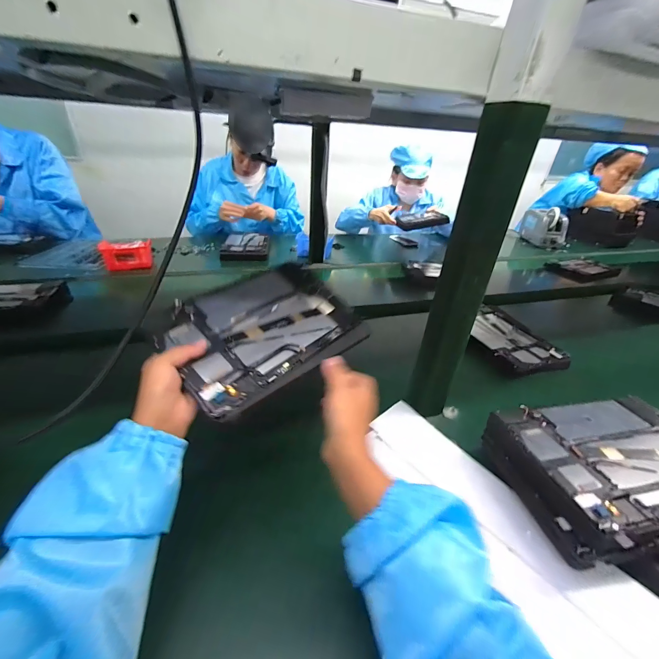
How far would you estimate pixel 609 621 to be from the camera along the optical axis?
28.5 centimetres

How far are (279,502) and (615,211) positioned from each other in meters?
1.853

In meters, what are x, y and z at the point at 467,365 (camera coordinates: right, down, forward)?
(0.289, 0.076, 0.657)

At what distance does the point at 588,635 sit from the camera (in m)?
0.281

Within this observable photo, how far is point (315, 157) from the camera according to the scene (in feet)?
2.889

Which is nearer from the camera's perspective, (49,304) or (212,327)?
(212,327)

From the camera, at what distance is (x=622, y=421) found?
39.9 cm

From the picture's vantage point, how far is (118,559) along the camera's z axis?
0.723 feet

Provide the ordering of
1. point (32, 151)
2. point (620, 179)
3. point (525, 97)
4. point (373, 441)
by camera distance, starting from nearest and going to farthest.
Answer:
point (525, 97) < point (373, 441) < point (32, 151) < point (620, 179)

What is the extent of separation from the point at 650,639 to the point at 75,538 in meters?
0.480

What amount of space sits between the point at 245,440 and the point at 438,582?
0.968 ft

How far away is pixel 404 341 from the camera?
66.1cm

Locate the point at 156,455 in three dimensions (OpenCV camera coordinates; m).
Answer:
(-0.144, 0.105, 0.261)

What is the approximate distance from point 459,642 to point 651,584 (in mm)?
268

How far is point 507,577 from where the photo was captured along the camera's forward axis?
313 millimetres

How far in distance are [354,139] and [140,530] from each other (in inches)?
57.82

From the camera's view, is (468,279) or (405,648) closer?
(405,648)

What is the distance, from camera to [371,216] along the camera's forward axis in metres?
1.262

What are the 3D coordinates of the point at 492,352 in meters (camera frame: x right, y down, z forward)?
(0.325, 0.046, 0.624)

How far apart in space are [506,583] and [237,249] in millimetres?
1028

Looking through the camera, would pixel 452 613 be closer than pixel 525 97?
Yes

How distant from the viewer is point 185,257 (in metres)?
1.048

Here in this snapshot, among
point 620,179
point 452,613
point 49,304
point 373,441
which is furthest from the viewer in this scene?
point 620,179
